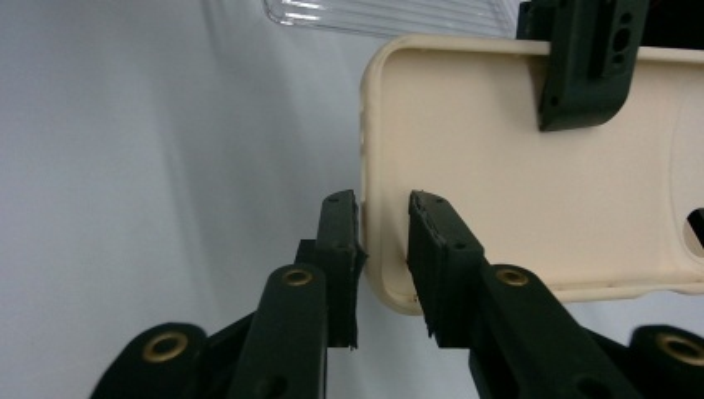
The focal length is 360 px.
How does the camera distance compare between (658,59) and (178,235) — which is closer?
(658,59)

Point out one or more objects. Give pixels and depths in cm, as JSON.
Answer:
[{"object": "case", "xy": [498, 192], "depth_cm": 11.7}]

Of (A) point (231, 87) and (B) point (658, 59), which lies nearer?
(B) point (658, 59)

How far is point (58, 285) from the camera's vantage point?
4.99 inches

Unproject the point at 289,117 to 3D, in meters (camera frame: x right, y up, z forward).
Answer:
(-0.033, 0.043, 0.192)

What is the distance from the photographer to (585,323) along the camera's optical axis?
230 mm

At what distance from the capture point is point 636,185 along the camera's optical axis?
125mm

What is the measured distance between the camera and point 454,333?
7.0 centimetres

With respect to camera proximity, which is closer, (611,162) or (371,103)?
(371,103)

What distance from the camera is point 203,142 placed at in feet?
0.549

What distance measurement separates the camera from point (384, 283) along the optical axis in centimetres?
10.8

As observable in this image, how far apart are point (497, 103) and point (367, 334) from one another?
11.4cm

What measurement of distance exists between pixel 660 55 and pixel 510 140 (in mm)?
55

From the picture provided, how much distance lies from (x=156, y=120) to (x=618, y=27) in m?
0.173

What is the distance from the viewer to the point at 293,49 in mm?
209

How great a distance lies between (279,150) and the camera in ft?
0.599

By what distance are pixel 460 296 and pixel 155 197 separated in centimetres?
13.3

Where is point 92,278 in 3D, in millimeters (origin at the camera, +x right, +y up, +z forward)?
(-95, -29, 131)
